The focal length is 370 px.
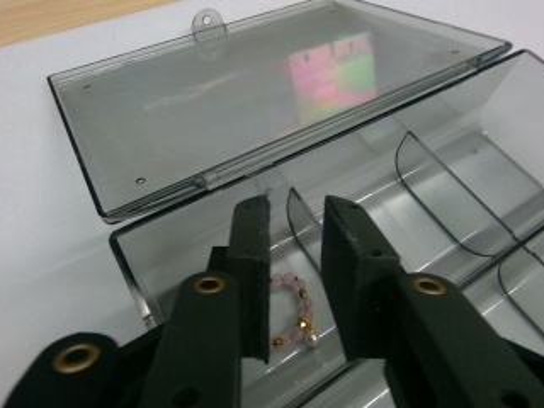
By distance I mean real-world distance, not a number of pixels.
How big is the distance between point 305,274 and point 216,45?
14.5 centimetres

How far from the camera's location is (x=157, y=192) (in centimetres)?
11.2

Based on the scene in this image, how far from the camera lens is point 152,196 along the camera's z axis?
0.112 meters

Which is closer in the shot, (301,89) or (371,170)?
(371,170)

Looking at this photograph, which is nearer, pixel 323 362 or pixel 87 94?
pixel 323 362

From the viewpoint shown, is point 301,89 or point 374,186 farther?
point 301,89

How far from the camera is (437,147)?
7.22 inches

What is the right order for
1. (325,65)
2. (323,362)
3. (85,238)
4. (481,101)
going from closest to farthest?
(323,362) → (85,238) → (481,101) → (325,65)

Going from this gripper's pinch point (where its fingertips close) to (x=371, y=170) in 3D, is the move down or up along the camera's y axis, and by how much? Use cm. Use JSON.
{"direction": "up", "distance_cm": 2.3}

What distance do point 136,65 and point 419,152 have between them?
6.08 inches

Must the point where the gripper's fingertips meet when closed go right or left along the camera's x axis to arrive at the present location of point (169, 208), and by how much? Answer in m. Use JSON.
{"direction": "left", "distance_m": 0.038}

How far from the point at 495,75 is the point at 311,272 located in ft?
0.397

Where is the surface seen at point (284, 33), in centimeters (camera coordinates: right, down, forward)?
(0.8, -10.3, 22.3)

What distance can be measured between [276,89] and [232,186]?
3.90 inches

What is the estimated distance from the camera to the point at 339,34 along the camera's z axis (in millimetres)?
225

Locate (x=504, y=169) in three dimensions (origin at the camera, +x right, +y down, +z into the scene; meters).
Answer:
(0.113, -0.017, 0.181)

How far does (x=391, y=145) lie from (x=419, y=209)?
0.031 metres

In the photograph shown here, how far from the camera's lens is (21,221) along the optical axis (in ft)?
0.496

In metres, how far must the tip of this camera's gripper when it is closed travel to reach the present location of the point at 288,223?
0.041

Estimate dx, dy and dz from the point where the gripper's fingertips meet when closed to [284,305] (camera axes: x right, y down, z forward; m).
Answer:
(-0.002, 0.031, 0.025)

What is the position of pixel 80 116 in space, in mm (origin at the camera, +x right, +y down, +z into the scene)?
(-93, -43, 176)

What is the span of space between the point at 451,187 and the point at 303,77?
96mm

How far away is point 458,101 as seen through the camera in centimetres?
17.4

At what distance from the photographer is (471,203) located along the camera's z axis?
169 millimetres

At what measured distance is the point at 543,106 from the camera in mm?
162

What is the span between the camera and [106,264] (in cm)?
14.5

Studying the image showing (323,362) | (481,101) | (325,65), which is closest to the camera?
(323,362)
